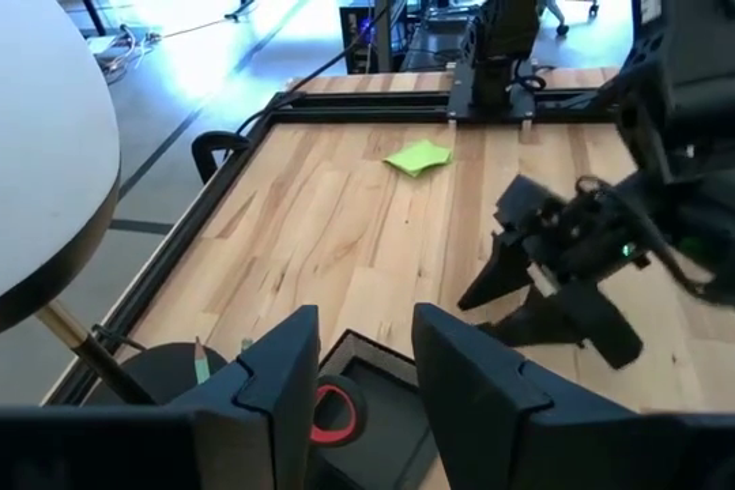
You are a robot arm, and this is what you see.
How far to the left or right of where the gripper is pointing is the red-handled scissors at [335, 441] in m? Answer in JSON. Use signs: + is right.

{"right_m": -0.005}

how far forward must the claw go to be level with the red-handled scissors at [335, 441]
Give it in m. Answer in JSON.

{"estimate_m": 0.168}

